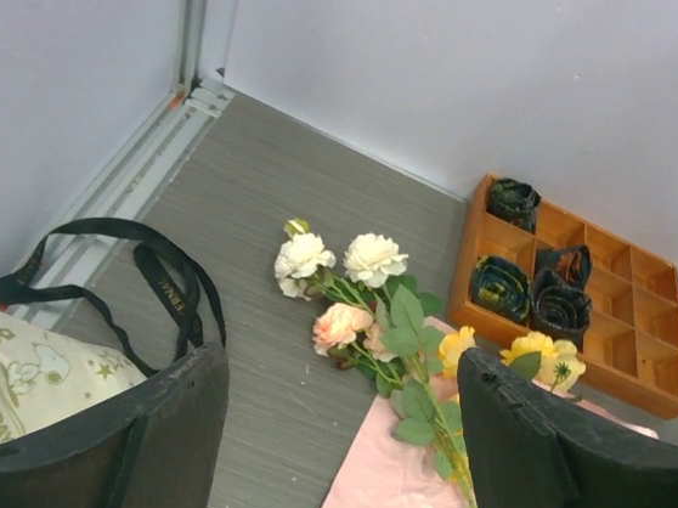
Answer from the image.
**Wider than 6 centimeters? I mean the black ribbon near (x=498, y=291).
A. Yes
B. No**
A. Yes

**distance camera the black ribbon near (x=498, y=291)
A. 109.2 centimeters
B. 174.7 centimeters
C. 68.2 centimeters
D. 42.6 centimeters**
C. 68.2 centimeters

